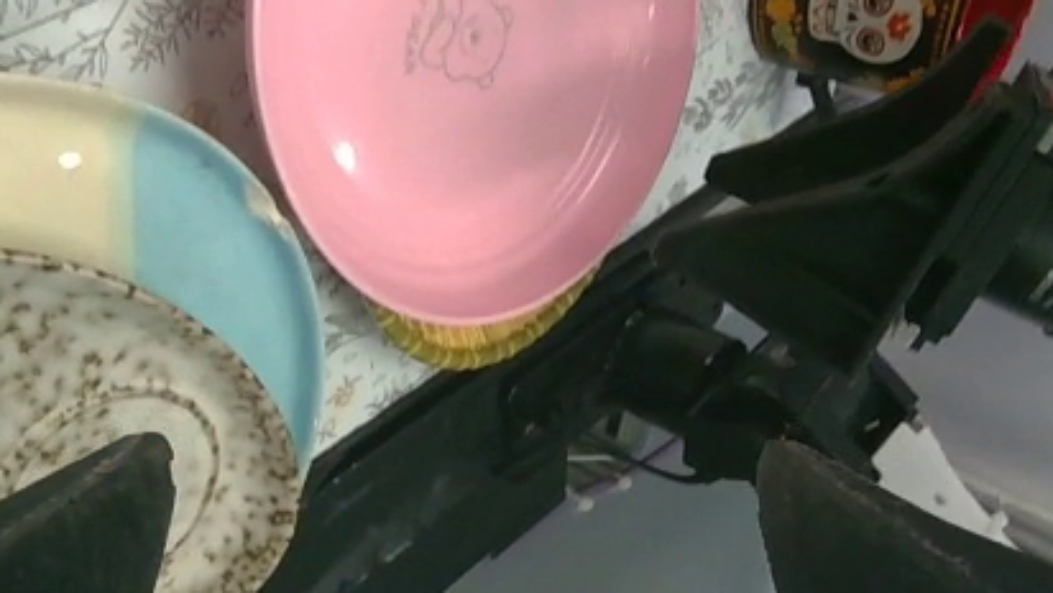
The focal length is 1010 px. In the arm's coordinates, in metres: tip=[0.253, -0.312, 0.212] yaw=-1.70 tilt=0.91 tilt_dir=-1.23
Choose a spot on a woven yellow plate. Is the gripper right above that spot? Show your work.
Woven yellow plate: at (443, 346)
Where the gripper would land: (2, 213)
Error right in the picture ≈ 0.174 m
Error up in the picture ≈ -0.119 m
Picture right, in the arm's axes = (cos(yaw), sin(yaw)) = (cos(-1.70), sin(-1.70)) = (-0.129, -0.992)
Picture up, in the arm's axes = (-sin(yaw), cos(yaw)) = (0.992, -0.129)
Move = error right * picture right + error up * picture up = 0.174 * (-0.129, -0.992) + (-0.119) * (0.992, -0.129) = (-0.140, -0.157) m
Target = tip + move = (0.253, -0.312) + (-0.140, -0.157) = (0.113, -0.469) m
Length of the move = sqrt((-0.140)^2 + (-0.157)^2) = 0.210 m
Lined up (within 0.02 m)? 0.210 >= 0.02, so no
